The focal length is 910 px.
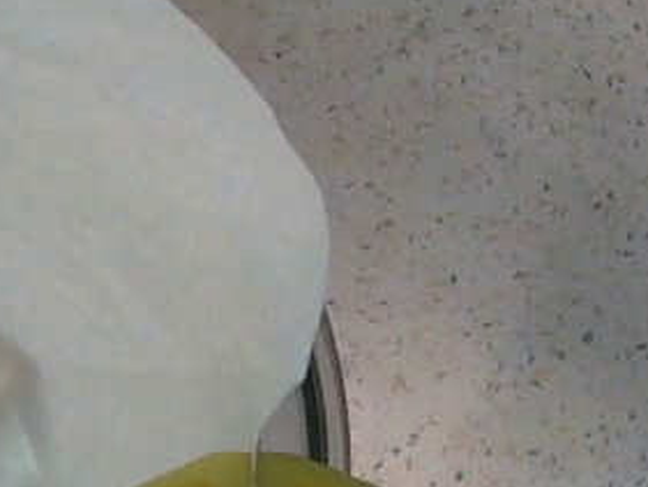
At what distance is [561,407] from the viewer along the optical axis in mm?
286

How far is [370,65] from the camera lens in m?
0.27

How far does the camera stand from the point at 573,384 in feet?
0.94

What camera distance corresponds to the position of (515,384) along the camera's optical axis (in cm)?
28.2

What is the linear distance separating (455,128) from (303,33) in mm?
54

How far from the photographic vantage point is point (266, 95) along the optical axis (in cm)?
26.1

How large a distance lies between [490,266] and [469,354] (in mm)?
27

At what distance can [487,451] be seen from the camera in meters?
0.28

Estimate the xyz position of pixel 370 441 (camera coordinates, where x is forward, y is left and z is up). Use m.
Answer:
(0.273, -0.013, -0.058)

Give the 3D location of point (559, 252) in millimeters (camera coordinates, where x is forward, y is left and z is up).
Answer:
(284, -71, -2)

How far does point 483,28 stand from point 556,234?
67mm

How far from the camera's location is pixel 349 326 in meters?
0.27

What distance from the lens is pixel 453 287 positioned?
277 mm

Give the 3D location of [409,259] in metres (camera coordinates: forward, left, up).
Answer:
(0.273, -0.025, -0.004)

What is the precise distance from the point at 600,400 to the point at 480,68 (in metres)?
0.11

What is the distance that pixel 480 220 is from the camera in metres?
0.28
